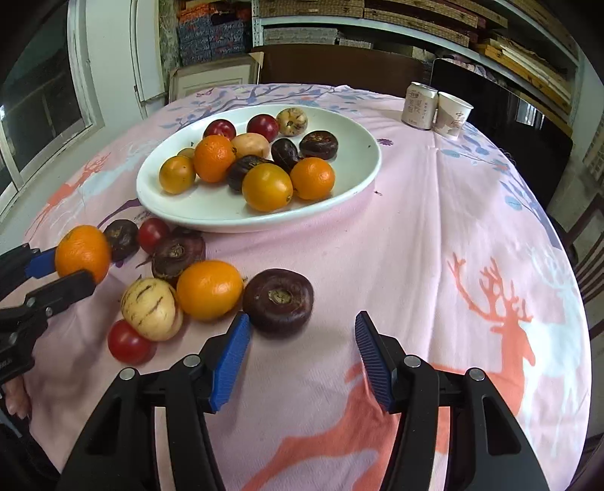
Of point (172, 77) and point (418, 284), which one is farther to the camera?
point (172, 77)

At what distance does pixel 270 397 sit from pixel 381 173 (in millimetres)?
238

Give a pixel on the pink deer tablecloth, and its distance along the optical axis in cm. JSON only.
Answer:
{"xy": [434, 234], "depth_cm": 18.1}

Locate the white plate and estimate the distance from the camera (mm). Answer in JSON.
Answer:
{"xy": [351, 166], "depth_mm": 219}

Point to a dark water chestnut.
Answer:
(122,239)

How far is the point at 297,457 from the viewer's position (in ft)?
0.277

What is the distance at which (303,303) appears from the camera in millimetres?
128

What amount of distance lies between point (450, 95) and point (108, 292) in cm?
60.4

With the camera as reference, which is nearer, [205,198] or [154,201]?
[154,201]

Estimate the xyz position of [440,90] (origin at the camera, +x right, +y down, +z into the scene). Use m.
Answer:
(0.631, -0.773, 0.724)

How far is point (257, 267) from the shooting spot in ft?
0.534

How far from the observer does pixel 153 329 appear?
10.2 cm

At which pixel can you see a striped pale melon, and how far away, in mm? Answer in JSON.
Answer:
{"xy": [151, 308], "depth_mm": 102}

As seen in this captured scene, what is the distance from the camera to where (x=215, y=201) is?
0.644ft

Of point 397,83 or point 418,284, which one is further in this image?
point 397,83

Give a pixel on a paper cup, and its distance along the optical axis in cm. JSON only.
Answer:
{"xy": [453, 113], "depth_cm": 30.2}

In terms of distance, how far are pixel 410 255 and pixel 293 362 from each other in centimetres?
11.7

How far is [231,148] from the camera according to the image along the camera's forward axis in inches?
7.63

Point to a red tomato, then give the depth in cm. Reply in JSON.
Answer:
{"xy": [152, 234], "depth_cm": 15.0}

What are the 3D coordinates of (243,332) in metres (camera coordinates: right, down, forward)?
(-0.030, 0.038, 0.110)

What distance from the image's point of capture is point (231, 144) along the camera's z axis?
19.3cm

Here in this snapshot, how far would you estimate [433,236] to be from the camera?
7.07 inches

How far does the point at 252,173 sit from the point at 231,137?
11.5 centimetres
